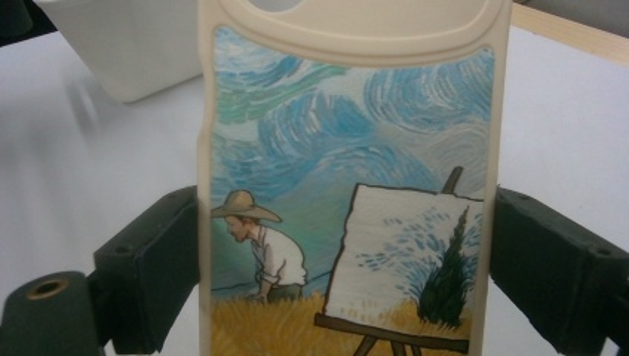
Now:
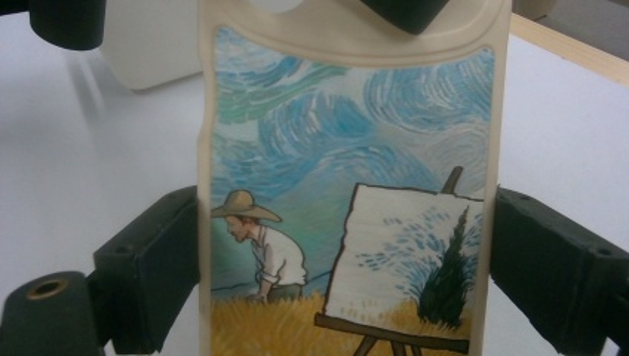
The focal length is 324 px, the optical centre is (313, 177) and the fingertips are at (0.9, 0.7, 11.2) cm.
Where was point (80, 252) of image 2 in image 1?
[78, 255]
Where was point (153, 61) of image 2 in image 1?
[140, 73]
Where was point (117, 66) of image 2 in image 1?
[107, 80]
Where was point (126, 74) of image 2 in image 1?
[116, 87]
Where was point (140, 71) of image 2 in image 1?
[129, 83]
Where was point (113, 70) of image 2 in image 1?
[103, 84]
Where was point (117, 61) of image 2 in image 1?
[106, 76]
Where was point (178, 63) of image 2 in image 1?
[168, 71]
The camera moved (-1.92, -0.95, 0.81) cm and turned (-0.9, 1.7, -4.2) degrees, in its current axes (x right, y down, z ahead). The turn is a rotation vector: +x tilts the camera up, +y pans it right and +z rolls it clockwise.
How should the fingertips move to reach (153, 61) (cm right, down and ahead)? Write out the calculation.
Same point in image 1: (140, 73)
Lens distortion: small
Corrected for the turn = (140, 73) rotated by (0.9, -1.7, 4.2) degrees = (135, 53)
Disparity in x = 135 - 153 = -18 px
Pixels from centre = 135 - 313 = -178 px
Depth = (focal length * move right - pixels from centre * move ahead) / disparity = (324 * (-1.92) - (-178) * 0.81) / (-18) = (-622.08 - (-144.18)) / (-18) = -477.9 / (-18) = 26.5 cm
Right of the camera ~ -13.3 cm
Down from the camera ~ -9.7 cm
Offset = (right, down, depth) - fingertips = (-13.3, -9.7, 26.5) - (0.9, 0.7, 11.2) = (-14.2, -10.4, 15.3) cm
Between the fingers? no
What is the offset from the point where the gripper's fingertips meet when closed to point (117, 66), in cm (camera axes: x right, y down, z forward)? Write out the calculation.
Same point in image 1: (107, 80)
Lens distortion: small
Corrected for the turn = (107, 80) rotated by (0.9, -1.7, 4.2) degrees = (100, 57)
Disparity in x = 100 - 117 = -17 px
Pixels from centre = 100 - 313 = -213 px
Depth = (focal length * move right - pixels from centre * move ahead) / disparity = (324 * (-1.92) - (-213) * 0.81) / (-17) = (-622.08 - (-172.53)) / (-17) = -449.55 / (-17) = 26.4 cm
Right of the camera ~ -16.1 cm
Down from the camera ~ -9.2 cm
Offset = (right, down, depth) - fingertips = (-16.1, -9.2, 26.4) - (0.9, 0.7, 11.2) = (-17.0, -9.9, 15.2) cm
Between the fingers? no
